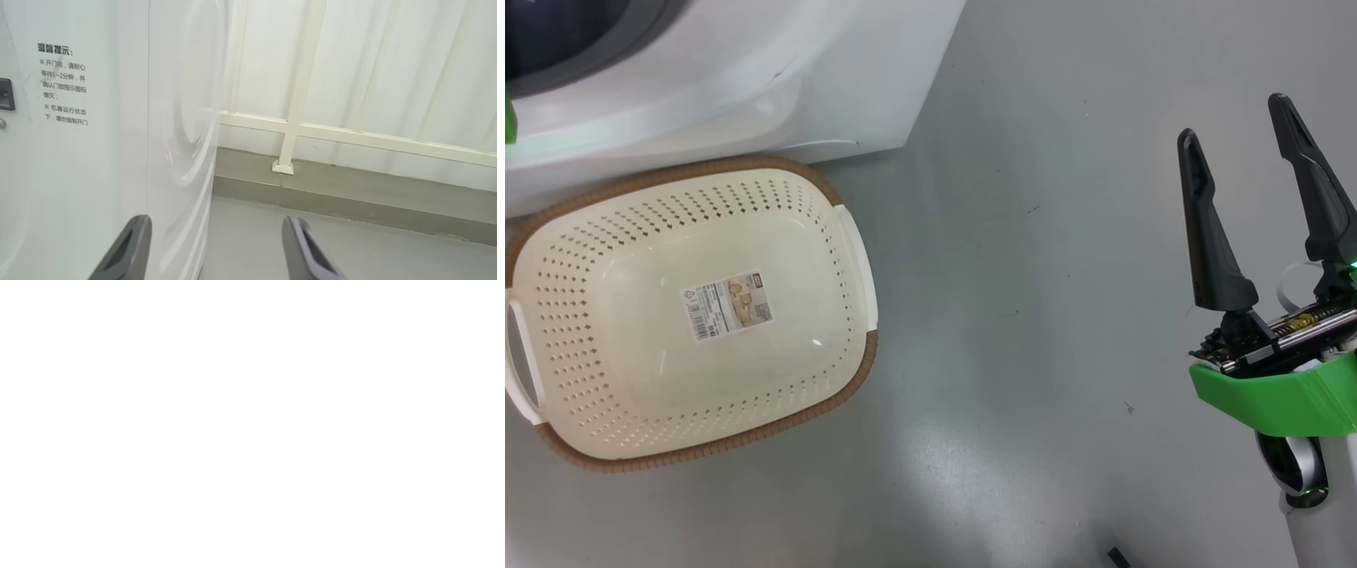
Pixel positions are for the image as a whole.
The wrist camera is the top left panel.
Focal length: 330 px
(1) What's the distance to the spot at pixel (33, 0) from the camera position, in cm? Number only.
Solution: 17.2
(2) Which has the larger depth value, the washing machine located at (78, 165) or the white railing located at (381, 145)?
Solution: white railing
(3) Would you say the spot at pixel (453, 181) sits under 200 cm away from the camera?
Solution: yes
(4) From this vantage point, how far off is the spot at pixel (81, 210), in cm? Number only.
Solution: 21.6
